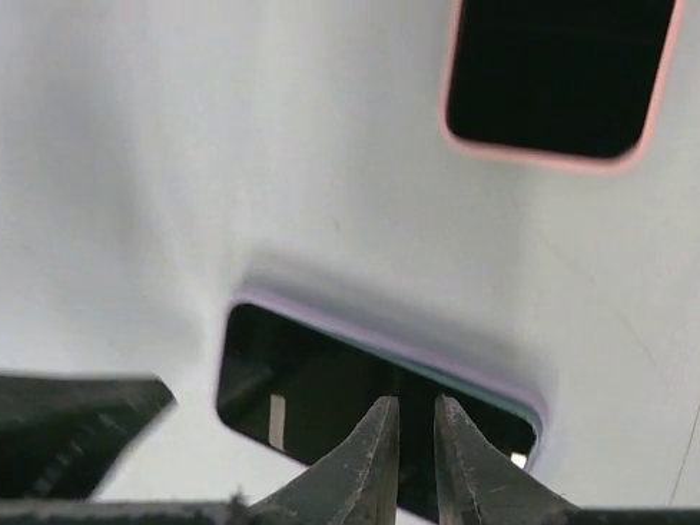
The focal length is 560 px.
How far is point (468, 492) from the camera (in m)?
0.083
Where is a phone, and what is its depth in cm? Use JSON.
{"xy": [554, 82], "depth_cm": 19.4}
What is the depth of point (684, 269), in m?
0.206
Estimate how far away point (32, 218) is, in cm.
29.5
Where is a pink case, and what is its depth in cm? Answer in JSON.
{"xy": [488, 150], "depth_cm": 20.7}
